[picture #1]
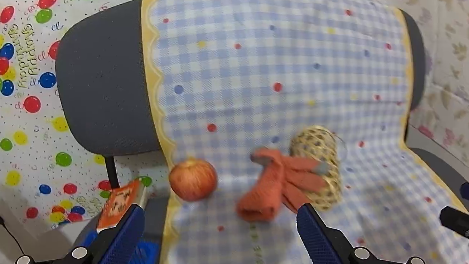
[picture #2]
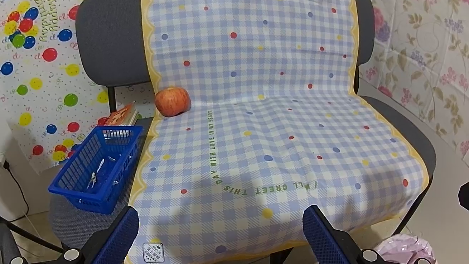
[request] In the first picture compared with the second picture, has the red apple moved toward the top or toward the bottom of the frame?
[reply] toward the bottom
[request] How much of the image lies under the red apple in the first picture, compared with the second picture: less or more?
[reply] less
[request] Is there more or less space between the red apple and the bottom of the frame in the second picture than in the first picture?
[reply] more
